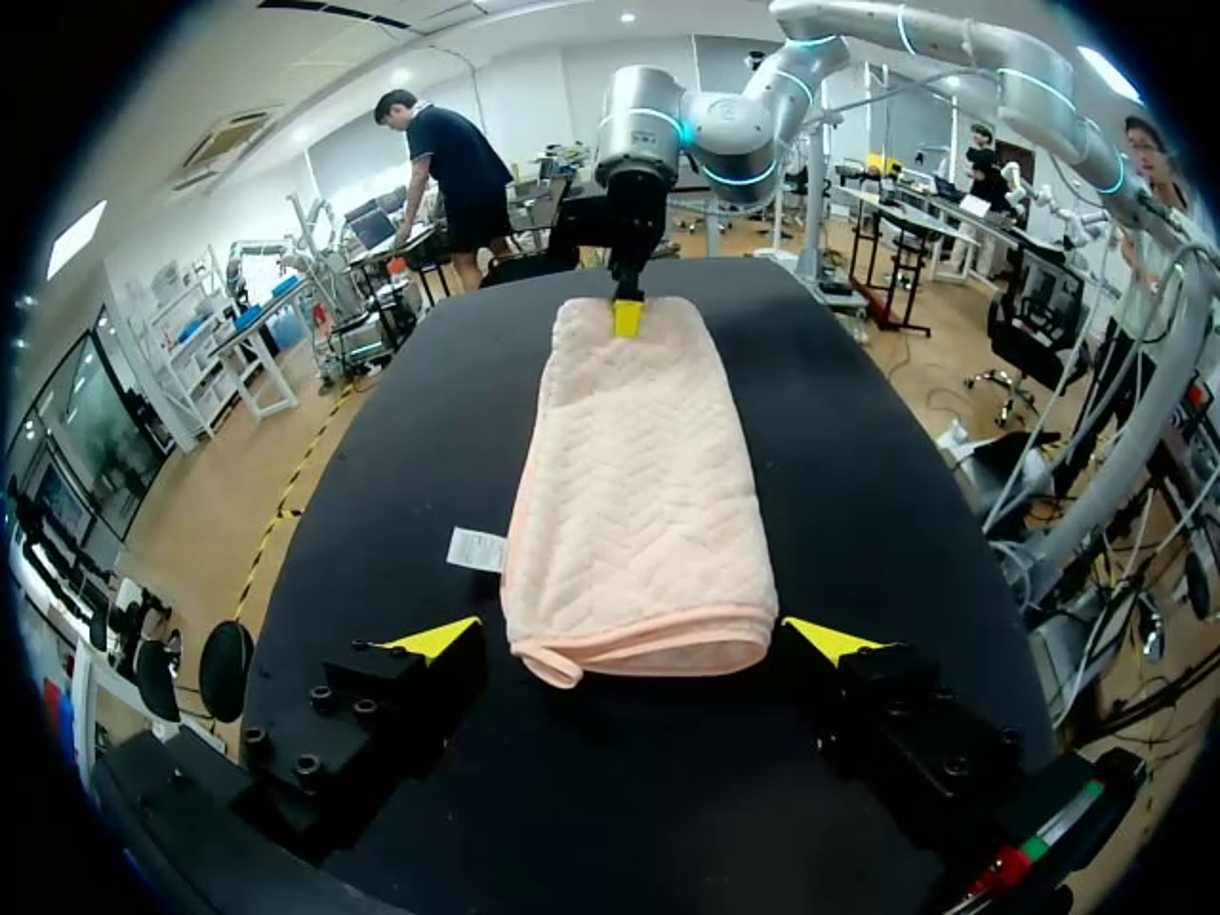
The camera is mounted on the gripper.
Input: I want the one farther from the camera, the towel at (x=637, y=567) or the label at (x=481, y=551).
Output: label
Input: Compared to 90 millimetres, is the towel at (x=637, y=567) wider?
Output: yes
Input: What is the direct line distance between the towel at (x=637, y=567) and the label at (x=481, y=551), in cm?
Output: 12.2
